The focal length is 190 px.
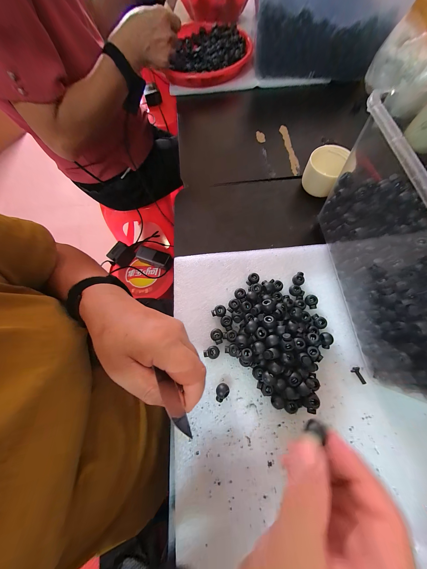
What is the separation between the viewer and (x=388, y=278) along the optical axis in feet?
0.635

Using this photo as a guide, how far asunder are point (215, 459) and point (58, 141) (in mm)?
592

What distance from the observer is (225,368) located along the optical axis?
0.235 meters

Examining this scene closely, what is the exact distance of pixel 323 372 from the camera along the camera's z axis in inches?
9.03

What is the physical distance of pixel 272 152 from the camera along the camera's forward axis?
0.462 meters

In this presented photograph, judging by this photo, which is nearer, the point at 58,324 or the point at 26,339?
the point at 26,339

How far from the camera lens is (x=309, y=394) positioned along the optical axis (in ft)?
0.661

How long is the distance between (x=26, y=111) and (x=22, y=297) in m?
0.378

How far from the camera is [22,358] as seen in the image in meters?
0.149

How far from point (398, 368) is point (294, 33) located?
23.30 inches

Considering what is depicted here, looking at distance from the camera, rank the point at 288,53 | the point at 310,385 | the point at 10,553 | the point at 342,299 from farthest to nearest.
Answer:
the point at 288,53 → the point at 342,299 → the point at 310,385 → the point at 10,553

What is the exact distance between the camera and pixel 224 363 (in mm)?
236

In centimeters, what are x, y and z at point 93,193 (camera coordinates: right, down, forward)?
(-35.5, -27.0, 55.5)

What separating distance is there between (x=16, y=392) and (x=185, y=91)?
604mm

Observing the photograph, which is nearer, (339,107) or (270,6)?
(270,6)

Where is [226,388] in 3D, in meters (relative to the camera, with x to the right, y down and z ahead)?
(0.015, 0.120, 0.216)

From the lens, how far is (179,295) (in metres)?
0.272

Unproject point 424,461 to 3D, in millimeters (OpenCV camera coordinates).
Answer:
(224, 187, 198)

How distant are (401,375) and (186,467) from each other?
0.238 meters

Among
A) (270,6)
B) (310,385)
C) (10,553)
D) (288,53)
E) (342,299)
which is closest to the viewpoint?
(10,553)

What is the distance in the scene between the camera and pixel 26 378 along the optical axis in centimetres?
14.7

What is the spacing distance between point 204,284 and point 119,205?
21.09 inches

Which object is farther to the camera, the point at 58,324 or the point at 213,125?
the point at 213,125
